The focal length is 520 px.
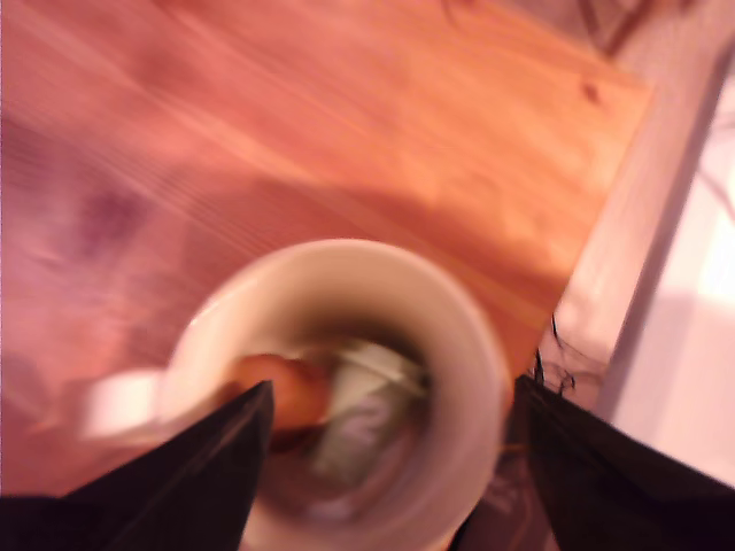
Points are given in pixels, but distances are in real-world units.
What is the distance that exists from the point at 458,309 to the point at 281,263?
2.01 inches

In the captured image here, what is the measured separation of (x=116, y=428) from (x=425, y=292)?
9.0 centimetres

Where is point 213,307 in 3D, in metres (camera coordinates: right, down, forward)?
(-0.040, 0.007, 0.131)

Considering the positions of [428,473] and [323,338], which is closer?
[428,473]

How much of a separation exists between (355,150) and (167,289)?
4.31 inches

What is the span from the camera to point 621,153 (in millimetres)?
278

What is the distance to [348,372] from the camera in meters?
0.175

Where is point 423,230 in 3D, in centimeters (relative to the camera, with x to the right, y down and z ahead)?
(2.4, -2.3, 24.3)

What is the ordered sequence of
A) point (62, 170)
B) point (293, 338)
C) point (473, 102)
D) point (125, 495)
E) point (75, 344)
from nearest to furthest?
point (125, 495), point (293, 338), point (75, 344), point (62, 170), point (473, 102)

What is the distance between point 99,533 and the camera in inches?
2.52

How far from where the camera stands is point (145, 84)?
9.83 inches

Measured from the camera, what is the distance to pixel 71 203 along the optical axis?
0.221 meters

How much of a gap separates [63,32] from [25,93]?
4.0cm

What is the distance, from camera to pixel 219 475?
0.096 metres

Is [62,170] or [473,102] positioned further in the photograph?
[473,102]

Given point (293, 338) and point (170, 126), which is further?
point (170, 126)

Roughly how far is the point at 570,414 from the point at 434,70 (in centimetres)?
22.6

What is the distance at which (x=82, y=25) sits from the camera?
25.7cm

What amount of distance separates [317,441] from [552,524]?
0.084m

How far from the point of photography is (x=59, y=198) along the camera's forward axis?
0.221 m

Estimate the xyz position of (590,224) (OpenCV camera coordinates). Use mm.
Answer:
(109, -27, 258)

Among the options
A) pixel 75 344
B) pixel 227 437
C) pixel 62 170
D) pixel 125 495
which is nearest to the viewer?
pixel 125 495

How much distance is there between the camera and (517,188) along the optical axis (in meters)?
0.260
